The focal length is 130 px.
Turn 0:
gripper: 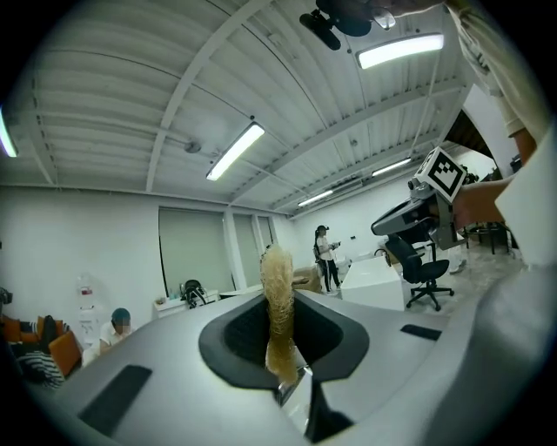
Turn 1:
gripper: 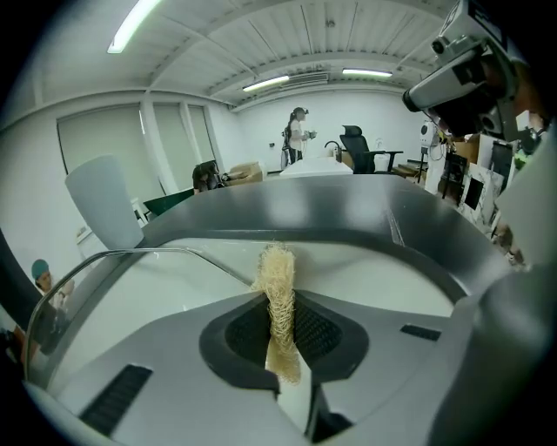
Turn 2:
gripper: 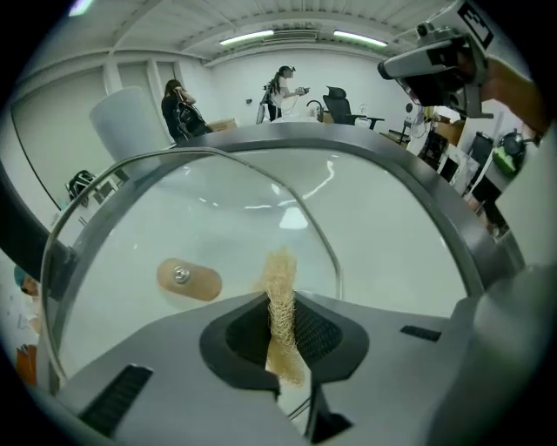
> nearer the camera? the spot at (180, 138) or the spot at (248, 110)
Depth-wise, of the spot at (180, 138) and the spot at (248, 110), the nearer is the spot at (180, 138).
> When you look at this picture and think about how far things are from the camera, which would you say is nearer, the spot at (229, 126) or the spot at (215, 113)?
The nearer to the camera, of the spot at (229, 126) and the spot at (215, 113), is the spot at (229, 126).
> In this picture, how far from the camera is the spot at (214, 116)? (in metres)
The depth of the spot at (214, 116) is 3.18 m.
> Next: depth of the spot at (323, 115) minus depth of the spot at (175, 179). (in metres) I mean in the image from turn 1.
The depth gap between the spot at (175, 179) and the farther spot at (323, 115) is 0.84 m.
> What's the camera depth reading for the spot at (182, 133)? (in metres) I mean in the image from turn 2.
The range from the camera to the spot at (182, 133) is 1.36 m.
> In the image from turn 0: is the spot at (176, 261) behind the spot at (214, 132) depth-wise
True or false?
True
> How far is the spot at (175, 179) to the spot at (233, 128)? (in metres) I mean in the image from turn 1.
The spot at (175, 179) and the spot at (233, 128) are 2.82 m apart.
